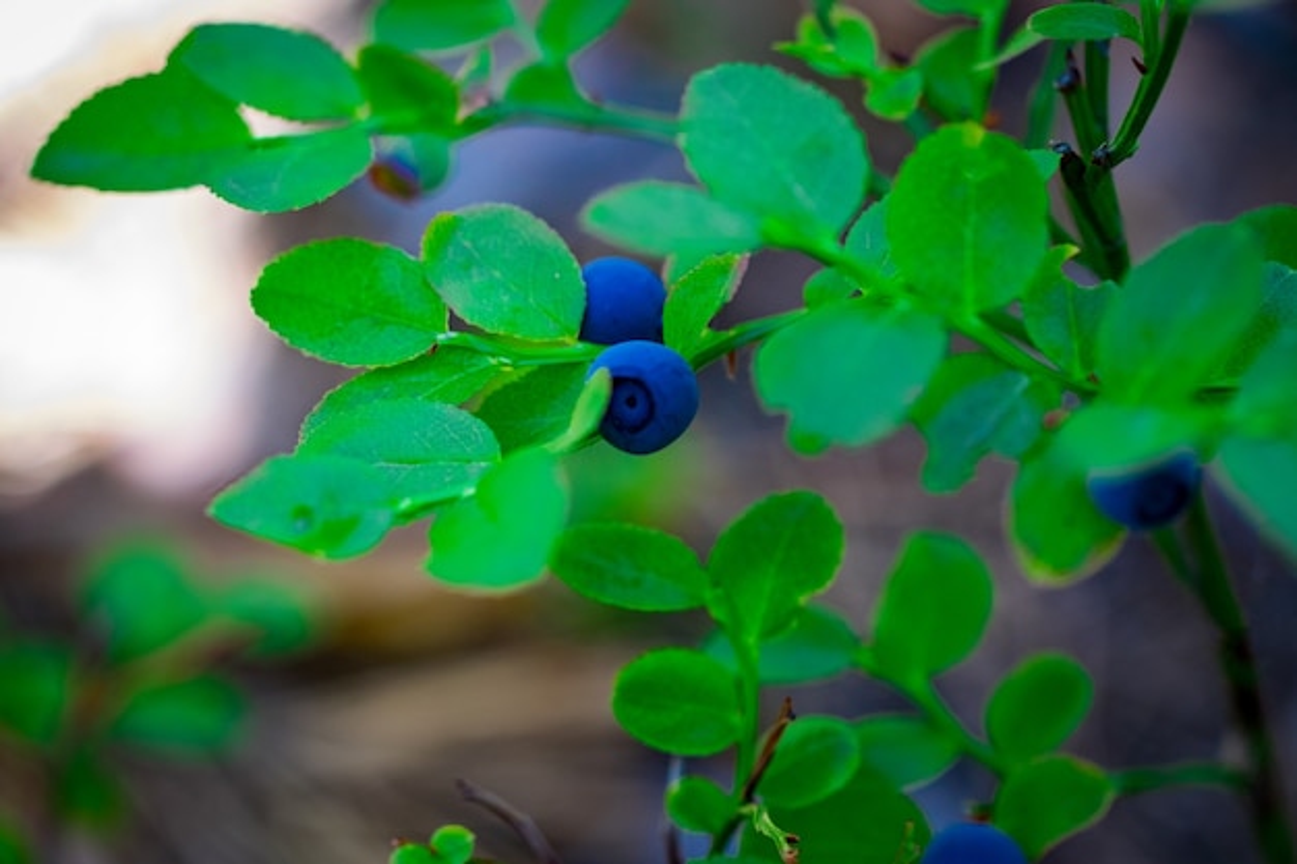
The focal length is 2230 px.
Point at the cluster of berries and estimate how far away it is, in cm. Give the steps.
Location: (637, 357)
Endpoints: (612, 257), (659, 448)
Apparent size = sqrt((659 - 612)**2 + (448 - 257)**2) = 197 px
Physical size ~ 1.2 cm
Distance from the camera = focal length * physical size / apparent size = 2230 * 1.2 / 197 = 13.6 cm
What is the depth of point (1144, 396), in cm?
11.7
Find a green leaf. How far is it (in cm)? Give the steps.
Location: (143, 137)
Endpoints: (36, 158), (241, 119)
Apparent size = sqrt((241 - 36)**2 + (158 - 119)**2) = 209 px
Physical size ~ 1.4 cm
Distance from the camera = focal length * physical size / apparent size = 2230 * 1.4 / 209 = 14.9 cm
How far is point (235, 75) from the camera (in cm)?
15.2
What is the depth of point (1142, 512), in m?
0.156
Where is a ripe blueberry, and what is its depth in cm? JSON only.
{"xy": [1146, 492], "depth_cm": 15.4}
